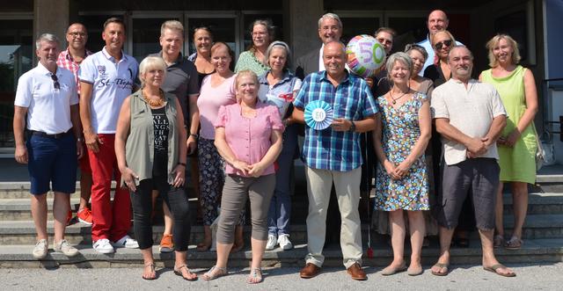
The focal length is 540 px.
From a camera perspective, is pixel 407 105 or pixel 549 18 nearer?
pixel 407 105

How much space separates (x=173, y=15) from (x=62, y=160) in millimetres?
5997

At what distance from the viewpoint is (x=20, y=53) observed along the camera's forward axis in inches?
390

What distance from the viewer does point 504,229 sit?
16.7 ft

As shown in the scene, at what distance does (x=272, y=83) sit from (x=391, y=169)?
1.23 m

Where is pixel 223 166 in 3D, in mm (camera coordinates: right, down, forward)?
(-495, 179, 4531)

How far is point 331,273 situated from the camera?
4.45m

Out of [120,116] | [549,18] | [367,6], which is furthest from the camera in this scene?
[367,6]

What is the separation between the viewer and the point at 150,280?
4.28m

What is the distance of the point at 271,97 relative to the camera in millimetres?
4469

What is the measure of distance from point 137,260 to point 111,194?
3.50ft

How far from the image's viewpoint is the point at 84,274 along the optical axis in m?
4.42

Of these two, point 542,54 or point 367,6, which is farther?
point 367,6

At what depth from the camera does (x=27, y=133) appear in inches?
179

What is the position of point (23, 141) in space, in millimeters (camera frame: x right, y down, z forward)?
(-2093, -36, 4344)

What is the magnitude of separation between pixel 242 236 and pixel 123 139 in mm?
1376

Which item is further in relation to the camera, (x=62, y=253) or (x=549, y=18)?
(x=549, y=18)

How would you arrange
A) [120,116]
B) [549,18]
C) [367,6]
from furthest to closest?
[367,6]
[549,18]
[120,116]

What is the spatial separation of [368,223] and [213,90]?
1901 millimetres

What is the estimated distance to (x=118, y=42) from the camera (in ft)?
14.9

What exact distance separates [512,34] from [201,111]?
6658mm

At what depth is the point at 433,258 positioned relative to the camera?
15.4 feet

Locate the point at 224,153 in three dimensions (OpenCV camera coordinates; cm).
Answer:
(-44, 6, 411)
